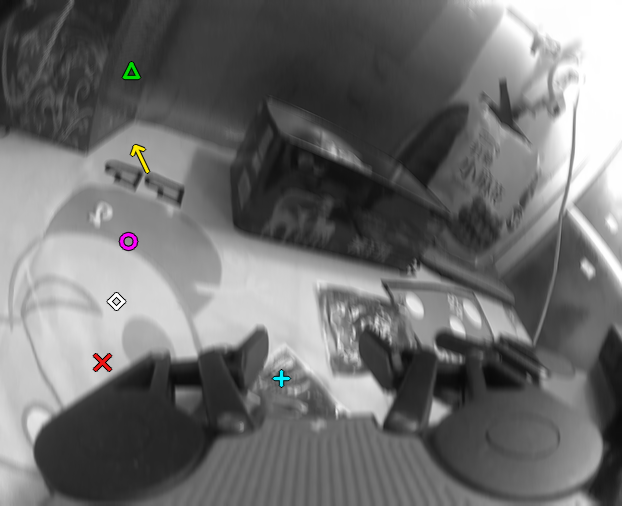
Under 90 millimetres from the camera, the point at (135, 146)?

No

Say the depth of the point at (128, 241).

153 millimetres

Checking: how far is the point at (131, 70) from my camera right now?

175 millimetres

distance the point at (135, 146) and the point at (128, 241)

134 millimetres

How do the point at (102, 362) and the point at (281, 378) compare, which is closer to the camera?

The point at (102, 362)

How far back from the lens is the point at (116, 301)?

125 millimetres

